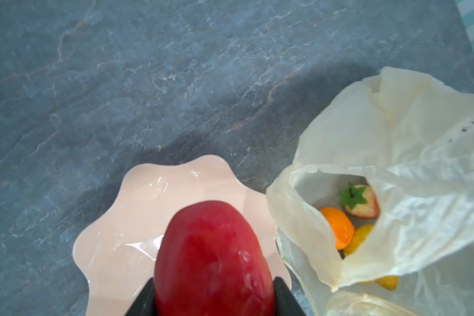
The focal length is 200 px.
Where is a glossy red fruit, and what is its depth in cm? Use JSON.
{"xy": [215, 292], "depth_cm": 7.0}
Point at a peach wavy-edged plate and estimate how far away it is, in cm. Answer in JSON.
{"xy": [116, 247], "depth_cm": 25.0}
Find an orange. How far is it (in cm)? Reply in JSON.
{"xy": [343, 229], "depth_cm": 30.5}
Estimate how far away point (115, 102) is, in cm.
30.3
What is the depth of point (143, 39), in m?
0.319
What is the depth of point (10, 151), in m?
0.273
